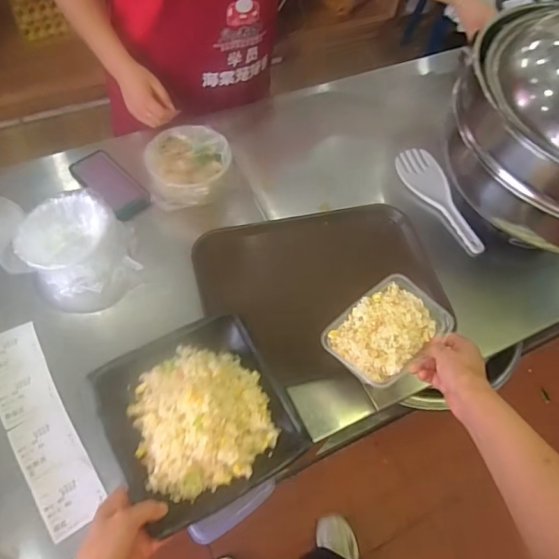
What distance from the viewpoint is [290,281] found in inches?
36.39

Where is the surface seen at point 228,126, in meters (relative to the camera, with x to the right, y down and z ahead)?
(-0.114, -0.340, 1.077)

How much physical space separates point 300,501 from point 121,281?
2.956 ft

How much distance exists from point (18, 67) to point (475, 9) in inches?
78.36

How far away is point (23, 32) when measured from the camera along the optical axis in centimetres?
208.7

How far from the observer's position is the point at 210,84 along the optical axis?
3.204ft

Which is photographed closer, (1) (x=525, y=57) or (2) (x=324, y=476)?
(1) (x=525, y=57)

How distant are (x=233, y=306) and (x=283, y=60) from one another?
5.895 feet

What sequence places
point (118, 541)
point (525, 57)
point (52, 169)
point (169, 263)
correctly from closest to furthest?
1. point (118, 541)
2. point (525, 57)
3. point (169, 263)
4. point (52, 169)

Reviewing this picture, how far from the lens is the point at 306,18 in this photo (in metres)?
2.199

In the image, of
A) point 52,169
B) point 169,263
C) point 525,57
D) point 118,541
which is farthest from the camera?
point 52,169

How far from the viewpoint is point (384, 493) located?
4.424ft

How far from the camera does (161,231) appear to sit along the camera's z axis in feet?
2.944

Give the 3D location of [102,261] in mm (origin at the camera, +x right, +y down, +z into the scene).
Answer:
(-287, -29, 788)

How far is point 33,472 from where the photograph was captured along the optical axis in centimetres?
64.4

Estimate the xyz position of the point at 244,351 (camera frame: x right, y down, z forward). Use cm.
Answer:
(-4.6, 9.2, 62.4)

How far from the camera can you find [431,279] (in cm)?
84.1

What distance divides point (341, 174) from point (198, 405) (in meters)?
0.573

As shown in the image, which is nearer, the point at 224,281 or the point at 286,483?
the point at 224,281

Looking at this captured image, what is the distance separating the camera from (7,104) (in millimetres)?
2190

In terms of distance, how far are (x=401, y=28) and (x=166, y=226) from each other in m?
2.088

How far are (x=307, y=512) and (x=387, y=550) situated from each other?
0.762ft
